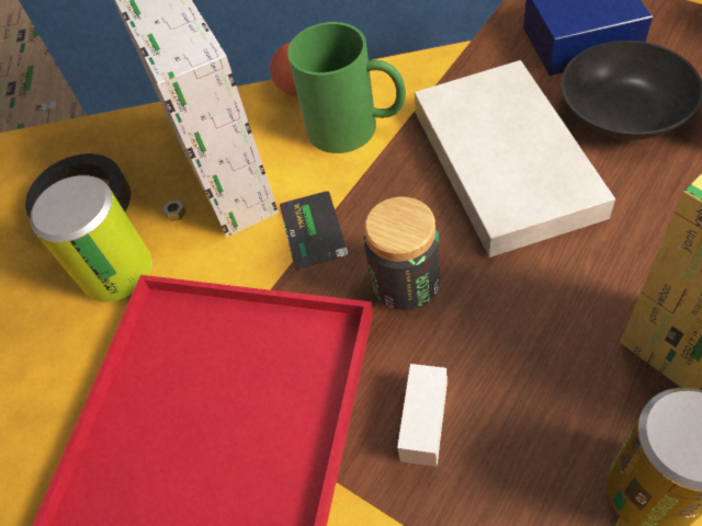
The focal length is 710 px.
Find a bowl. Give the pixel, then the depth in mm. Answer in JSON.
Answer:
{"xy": [631, 89], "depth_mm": 759}

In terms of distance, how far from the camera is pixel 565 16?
0.765m

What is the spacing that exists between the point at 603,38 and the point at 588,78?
46 millimetres

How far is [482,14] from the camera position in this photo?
3.828 feet

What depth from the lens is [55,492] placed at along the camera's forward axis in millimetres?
573

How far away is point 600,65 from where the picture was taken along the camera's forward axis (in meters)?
0.763

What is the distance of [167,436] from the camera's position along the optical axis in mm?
602

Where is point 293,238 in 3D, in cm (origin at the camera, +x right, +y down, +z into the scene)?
(-5.8, -2.5, 70.7)

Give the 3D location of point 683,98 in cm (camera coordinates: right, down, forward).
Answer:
(34.1, -16.9, 72.4)

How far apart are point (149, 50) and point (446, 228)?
31.5 centimetres

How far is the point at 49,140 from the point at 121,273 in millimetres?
269

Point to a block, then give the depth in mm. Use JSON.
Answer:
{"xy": [422, 415], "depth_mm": 554}

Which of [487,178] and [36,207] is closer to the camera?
[36,207]

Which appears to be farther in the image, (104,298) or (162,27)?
(104,298)

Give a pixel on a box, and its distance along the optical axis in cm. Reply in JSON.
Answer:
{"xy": [581, 26], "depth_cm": 75.4}

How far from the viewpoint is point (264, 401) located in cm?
60.9

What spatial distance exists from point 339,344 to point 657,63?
17.94 inches

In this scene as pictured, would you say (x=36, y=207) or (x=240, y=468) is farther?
(x=36, y=207)

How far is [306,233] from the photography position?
70.8 cm

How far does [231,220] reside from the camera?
0.704 metres
